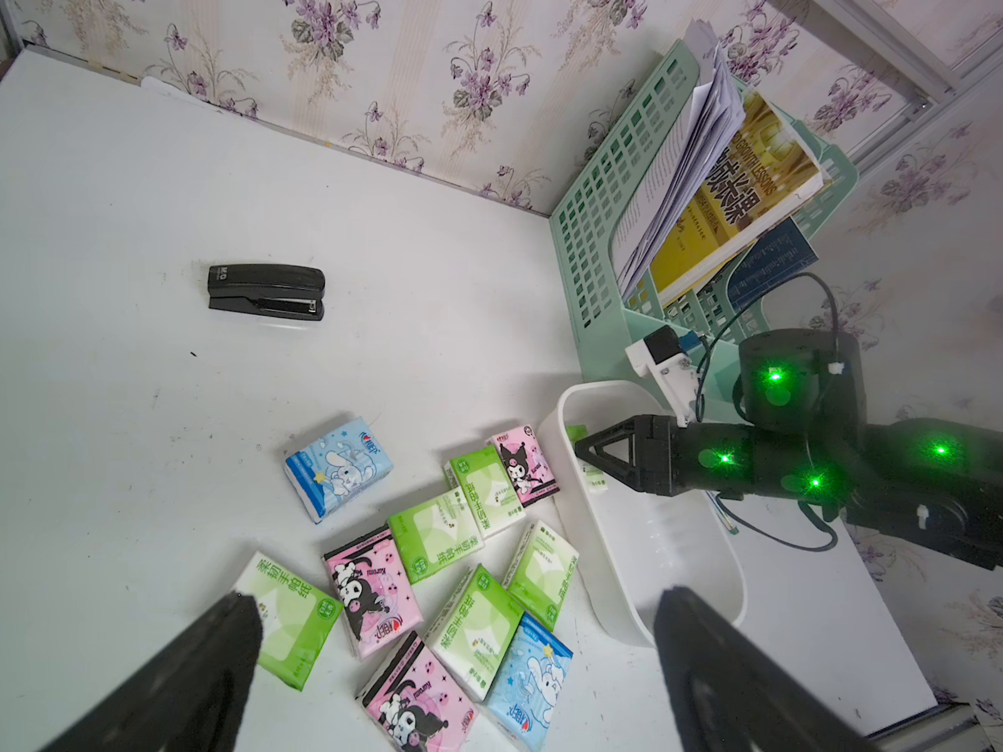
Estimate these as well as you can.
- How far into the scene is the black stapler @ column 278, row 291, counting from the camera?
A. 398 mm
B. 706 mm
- A
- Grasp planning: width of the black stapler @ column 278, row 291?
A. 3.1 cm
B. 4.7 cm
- B
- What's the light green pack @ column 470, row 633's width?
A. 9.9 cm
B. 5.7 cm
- B
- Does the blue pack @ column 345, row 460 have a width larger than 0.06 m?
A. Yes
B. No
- A
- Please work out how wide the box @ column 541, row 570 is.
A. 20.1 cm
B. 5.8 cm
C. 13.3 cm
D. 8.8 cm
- B
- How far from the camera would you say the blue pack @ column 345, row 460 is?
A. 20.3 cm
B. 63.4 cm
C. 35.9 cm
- C
